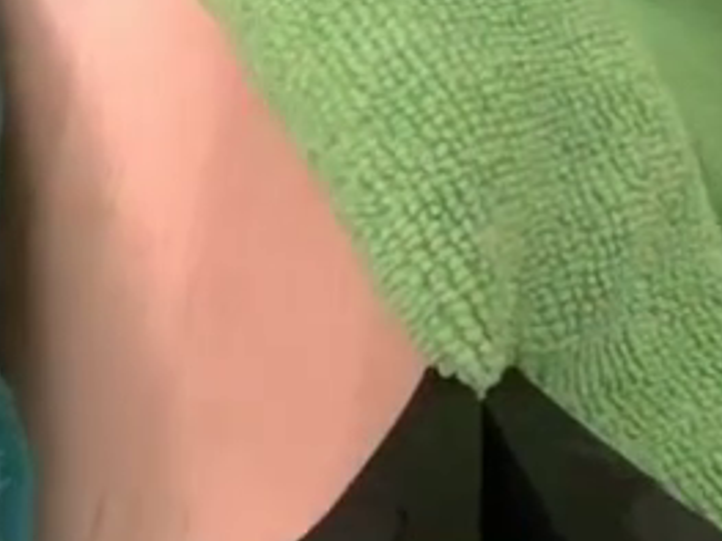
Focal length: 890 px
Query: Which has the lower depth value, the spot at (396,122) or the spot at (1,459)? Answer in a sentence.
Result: The spot at (396,122) is closest.
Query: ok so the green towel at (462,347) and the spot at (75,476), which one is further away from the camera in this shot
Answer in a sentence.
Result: That would be the spot at (75,476).
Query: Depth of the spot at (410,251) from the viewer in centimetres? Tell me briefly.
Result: Roughly 10.6 centimetres from the viewpoint.
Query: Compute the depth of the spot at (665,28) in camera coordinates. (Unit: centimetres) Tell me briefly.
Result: Somewhere near 15.7 centimetres.
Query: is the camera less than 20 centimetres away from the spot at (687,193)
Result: yes
